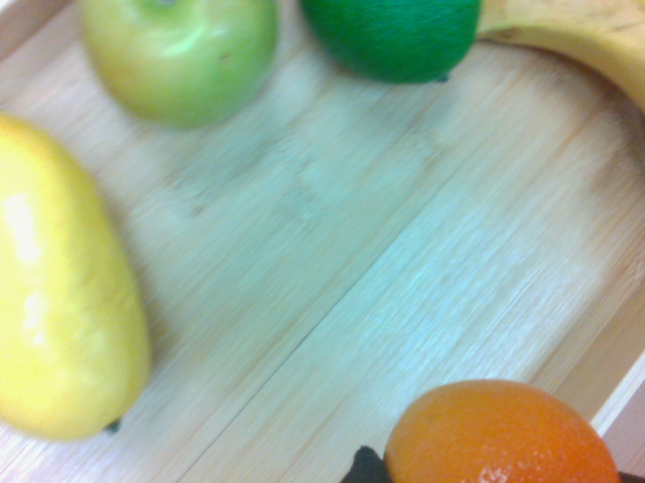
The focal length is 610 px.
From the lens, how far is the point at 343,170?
0.796 feet

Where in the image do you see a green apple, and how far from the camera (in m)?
(180, 56), 0.181 m

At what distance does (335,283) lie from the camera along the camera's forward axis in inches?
9.40

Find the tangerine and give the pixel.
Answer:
[499,434]

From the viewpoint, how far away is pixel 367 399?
23.7cm

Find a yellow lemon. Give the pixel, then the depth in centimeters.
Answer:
(60,323), 17.7 centimeters

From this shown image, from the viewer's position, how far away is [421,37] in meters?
0.20

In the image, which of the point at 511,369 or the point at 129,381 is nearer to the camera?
the point at 129,381

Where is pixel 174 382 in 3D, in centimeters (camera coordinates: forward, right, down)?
(22.7, -5.5, 5.4)

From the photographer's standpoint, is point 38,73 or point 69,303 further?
point 38,73

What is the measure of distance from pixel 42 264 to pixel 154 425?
0.261 ft

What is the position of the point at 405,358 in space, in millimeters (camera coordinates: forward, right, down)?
(240, 32, 48)

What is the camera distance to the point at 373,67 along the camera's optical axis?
0.21m

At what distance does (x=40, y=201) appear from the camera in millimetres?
180

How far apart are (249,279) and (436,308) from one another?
0.07 metres

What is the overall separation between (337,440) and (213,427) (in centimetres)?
4.7

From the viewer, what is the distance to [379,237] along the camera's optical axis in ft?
0.80

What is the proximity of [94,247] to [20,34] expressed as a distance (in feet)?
0.30

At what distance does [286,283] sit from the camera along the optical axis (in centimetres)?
23.6
